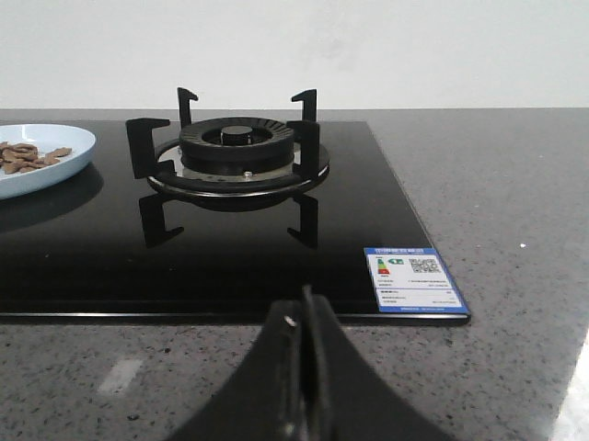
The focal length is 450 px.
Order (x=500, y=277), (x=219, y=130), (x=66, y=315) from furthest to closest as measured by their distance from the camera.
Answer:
(x=219, y=130)
(x=500, y=277)
(x=66, y=315)

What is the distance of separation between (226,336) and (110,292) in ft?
0.25

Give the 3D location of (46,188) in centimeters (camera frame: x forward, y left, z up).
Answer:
(39.0, 20.9, 1.8)

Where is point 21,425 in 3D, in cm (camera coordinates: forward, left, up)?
(18.1, 10.7, -8.6)

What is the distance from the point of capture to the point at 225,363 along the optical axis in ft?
0.69

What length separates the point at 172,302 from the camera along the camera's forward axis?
0.810 ft

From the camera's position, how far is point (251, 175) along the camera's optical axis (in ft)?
1.29

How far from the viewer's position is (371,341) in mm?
226

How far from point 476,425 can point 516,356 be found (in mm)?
52

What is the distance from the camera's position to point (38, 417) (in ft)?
0.61

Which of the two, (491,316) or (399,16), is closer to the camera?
(491,316)

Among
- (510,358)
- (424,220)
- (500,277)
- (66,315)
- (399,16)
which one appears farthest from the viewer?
(399,16)

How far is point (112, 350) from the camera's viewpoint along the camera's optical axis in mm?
220

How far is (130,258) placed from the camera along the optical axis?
0.29 meters

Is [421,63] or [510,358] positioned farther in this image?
[421,63]

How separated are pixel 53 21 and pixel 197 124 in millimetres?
357

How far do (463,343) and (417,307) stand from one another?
28mm

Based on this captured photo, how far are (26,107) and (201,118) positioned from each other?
0.29 m

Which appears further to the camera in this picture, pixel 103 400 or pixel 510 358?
pixel 510 358

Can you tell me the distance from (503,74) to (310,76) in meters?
0.29

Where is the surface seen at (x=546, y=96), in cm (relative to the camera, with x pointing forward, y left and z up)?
(70.1, -39.0, 17.5)

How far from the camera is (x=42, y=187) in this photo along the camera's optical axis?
1.231ft

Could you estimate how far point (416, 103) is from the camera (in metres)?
0.71
